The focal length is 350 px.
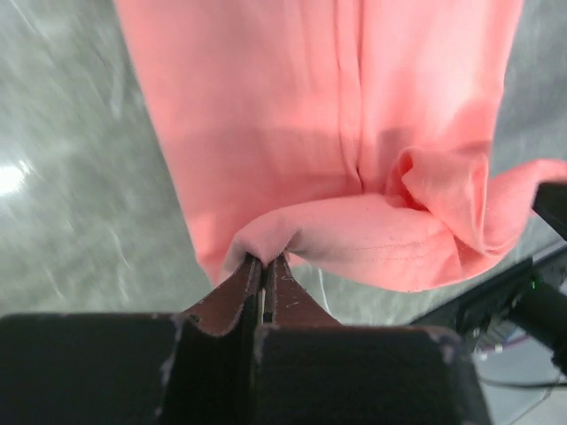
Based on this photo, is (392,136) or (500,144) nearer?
(392,136)

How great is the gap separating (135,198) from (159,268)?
1.74 inches

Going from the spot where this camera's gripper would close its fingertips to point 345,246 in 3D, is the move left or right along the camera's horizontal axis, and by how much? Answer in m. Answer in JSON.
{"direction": "right", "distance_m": 0.035}

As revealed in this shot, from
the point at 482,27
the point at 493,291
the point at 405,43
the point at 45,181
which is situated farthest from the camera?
the point at 493,291

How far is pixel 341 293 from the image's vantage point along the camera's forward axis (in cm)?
27.1

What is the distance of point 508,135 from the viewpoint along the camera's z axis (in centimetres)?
27.6

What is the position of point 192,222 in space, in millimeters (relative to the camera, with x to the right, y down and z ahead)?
(-47, 4, 183)

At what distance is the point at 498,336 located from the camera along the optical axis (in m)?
0.448

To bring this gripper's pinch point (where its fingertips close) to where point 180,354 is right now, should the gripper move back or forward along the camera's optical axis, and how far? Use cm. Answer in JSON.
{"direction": "back", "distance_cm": 11.1}

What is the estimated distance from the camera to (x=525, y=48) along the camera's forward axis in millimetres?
240

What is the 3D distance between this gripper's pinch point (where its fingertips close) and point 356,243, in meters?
0.042

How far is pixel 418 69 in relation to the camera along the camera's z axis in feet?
0.655

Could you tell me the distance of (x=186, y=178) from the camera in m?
0.171

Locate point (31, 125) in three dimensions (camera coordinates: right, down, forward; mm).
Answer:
(-99, -35, 135)

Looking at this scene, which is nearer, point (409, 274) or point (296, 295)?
point (296, 295)

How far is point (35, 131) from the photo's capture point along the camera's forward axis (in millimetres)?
136

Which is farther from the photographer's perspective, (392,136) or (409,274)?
(392,136)

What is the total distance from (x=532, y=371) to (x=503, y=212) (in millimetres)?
637

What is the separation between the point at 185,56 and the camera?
0.147m

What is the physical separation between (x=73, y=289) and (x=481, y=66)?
10.75 inches

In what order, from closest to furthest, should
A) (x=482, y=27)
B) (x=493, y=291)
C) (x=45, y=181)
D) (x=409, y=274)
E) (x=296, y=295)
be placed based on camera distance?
(x=296, y=295) → (x=45, y=181) → (x=409, y=274) → (x=482, y=27) → (x=493, y=291)

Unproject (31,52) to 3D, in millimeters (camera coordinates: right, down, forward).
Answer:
(-92, -59, 125)

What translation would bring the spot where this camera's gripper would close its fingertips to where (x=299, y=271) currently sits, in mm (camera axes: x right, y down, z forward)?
(17, 21, 90)

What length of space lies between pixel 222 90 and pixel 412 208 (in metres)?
0.119

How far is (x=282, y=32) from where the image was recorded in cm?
15.9

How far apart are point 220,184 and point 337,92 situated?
0.079m

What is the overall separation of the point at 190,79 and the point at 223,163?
0.042 metres
